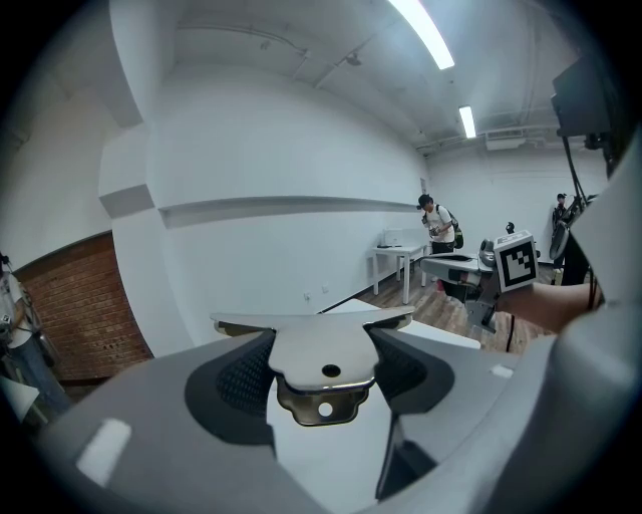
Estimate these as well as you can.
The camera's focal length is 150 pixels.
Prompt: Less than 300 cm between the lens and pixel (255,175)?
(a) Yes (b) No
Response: a

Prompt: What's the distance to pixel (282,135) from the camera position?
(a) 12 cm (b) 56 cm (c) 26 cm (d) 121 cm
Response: d

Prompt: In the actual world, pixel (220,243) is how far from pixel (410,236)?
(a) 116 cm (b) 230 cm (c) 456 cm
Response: b

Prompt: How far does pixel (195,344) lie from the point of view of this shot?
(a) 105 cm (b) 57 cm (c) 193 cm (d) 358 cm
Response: a

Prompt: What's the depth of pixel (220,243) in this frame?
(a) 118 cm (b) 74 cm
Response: a

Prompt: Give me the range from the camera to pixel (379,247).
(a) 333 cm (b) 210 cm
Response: b

